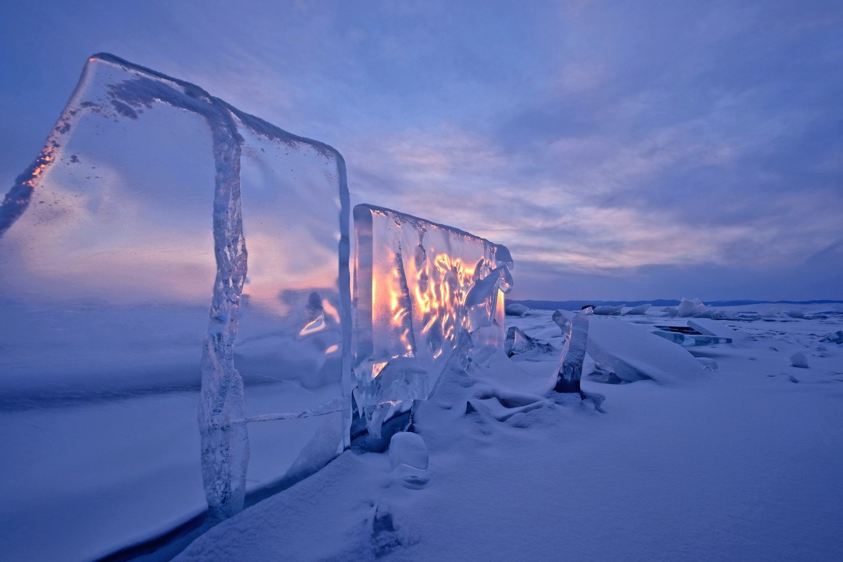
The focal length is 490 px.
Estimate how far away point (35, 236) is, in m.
0.810
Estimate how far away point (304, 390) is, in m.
1.104
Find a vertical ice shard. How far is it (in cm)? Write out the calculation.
Location: (419, 304)
Endpoints: (375, 434), (444, 227)
Size in pixels = √((444 − 375)² + (434 − 227)²) = 218 px
Actual size ≈ 75.0 cm
Distance = focal length × actual size / size in pixels = 490 × 75.0 / 218 = 168.6 cm
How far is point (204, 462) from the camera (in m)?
0.915
